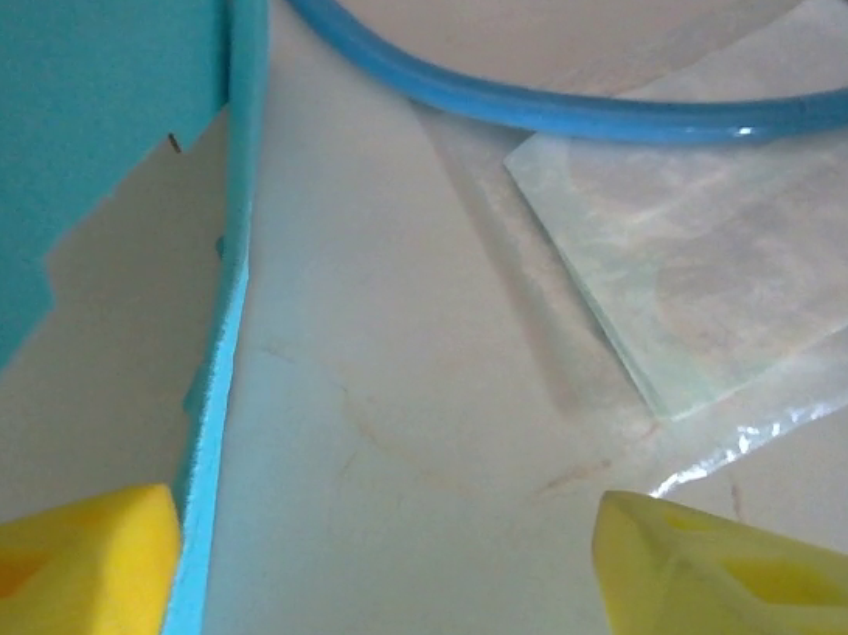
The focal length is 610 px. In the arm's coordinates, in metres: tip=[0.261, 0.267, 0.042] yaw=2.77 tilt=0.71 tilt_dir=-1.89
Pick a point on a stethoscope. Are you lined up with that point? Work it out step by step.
Stethoscope: pixel (594, 117)
Where the gripper would land if lowered vertically: (392, 506)
Gap right in the picture ≈ 0.041 m
Gap up in the picture ≈ 0.078 m
Picture right, in the arm's axes = (cos(yaw), sin(yaw)) = (cos(2.77), sin(2.77)) = (-0.932, 0.363)
Picture up, in the arm's axes = (-sin(yaw), cos(yaw)) = (-0.363, -0.932)
Move = gap right * picture right + gap up * picture up = 0.041 * (-0.932, 0.363) + 0.078 * (-0.363, -0.932) = (-0.067, -0.058) m
New position = tip + move = (0.261, 0.267) + (-0.067, -0.058) = (0.194, 0.209) m
Length of the move = sqrt((-0.067)^2 + (-0.058)^2) = 0.089 m
Lined up (within 0.02 m)? 0.089 >= 0.02, so no
